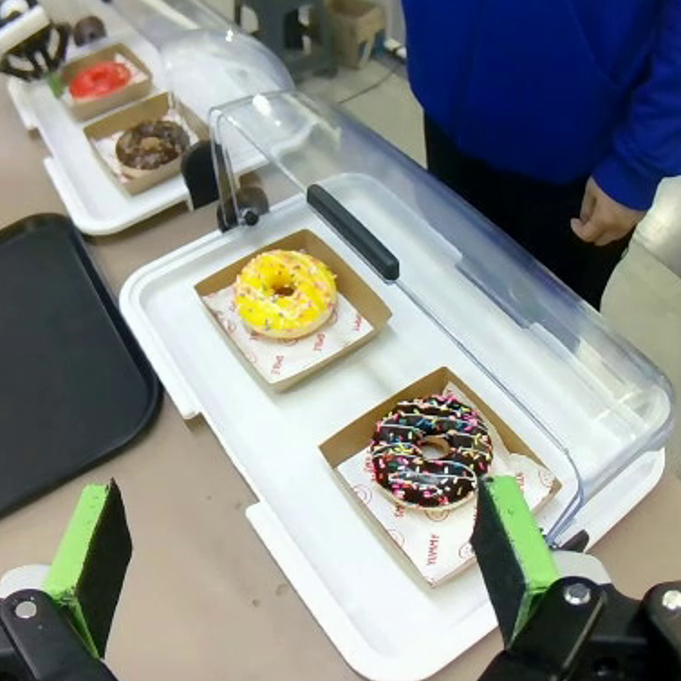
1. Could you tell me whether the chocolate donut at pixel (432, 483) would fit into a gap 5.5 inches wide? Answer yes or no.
yes
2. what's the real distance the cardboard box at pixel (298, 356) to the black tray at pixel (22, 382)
about 10.7 inches
